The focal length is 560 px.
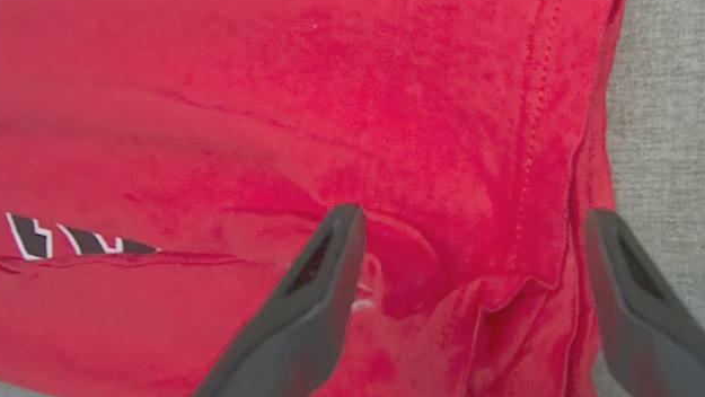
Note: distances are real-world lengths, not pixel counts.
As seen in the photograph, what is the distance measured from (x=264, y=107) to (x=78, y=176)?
85 mm

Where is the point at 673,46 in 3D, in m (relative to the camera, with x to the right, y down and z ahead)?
(0.080, -0.038, 0.125)

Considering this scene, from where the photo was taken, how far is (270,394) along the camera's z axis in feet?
0.242

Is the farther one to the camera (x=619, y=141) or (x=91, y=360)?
(x=91, y=360)

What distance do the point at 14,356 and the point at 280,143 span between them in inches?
6.14

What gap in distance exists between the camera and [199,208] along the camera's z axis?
19.3 cm

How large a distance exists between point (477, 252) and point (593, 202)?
0.033 metres

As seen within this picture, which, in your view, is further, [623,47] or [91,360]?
[91,360]

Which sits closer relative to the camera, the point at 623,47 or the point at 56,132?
the point at 623,47

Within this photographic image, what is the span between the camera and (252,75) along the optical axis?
182mm

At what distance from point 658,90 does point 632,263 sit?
66 mm

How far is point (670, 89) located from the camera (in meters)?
0.125

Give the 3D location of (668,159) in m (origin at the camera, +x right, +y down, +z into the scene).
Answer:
(0.078, -0.009, 0.126)

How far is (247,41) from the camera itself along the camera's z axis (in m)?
0.181

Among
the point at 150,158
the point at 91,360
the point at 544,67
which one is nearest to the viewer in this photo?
the point at 544,67

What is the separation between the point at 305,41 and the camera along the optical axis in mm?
170

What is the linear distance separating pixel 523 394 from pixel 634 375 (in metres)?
0.064

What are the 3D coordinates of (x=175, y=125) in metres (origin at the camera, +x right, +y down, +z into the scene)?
(-0.057, -0.024, 0.194)

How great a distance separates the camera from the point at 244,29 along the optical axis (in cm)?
18.2

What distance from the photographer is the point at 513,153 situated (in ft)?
0.444

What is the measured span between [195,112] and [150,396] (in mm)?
101

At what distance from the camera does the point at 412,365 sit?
155 millimetres

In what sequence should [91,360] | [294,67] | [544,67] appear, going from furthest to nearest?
[91,360] > [294,67] > [544,67]
